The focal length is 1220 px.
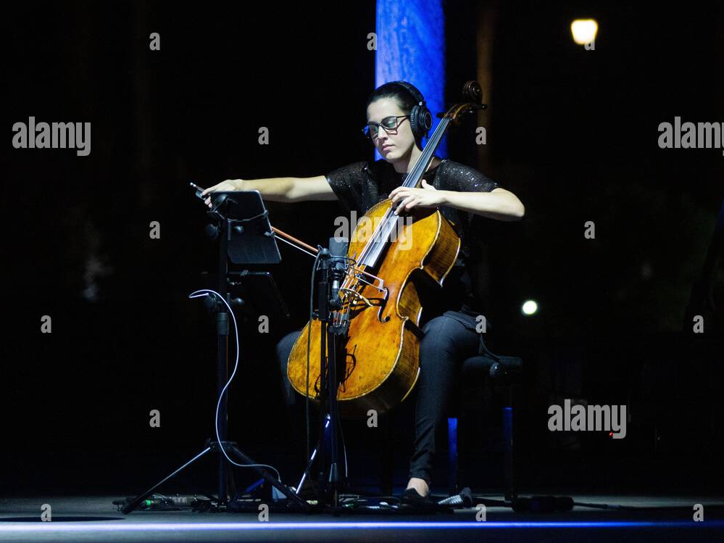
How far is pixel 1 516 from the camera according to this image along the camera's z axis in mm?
3361

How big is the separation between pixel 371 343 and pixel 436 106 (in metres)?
1.70

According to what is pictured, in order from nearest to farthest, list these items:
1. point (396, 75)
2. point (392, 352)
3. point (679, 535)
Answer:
1. point (679, 535)
2. point (392, 352)
3. point (396, 75)

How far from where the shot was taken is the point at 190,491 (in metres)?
4.45

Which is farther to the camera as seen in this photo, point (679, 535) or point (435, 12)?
point (435, 12)

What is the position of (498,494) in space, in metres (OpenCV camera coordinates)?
(0.49, 0.79, 4.33)

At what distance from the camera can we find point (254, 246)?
3.59 metres

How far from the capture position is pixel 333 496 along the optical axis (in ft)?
11.4

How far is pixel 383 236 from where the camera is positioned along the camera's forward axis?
3745 millimetres

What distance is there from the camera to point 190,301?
7.77 meters

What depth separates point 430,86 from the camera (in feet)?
16.6

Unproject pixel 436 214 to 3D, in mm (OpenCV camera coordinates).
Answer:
(229, -173, 3739)

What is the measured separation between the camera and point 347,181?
4.28 meters

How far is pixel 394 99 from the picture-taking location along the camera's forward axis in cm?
409

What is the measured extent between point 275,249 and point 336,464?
0.64 metres

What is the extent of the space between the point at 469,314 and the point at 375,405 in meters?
0.53

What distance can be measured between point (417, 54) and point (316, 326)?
5.62 ft

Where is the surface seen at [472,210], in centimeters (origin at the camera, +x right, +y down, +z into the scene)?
(35, -19, 381)

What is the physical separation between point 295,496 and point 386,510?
28 centimetres

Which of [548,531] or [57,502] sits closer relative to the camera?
[548,531]

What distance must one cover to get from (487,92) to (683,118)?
2265 millimetres

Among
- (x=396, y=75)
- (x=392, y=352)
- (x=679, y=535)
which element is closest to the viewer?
(x=679, y=535)

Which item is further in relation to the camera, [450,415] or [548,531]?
[450,415]
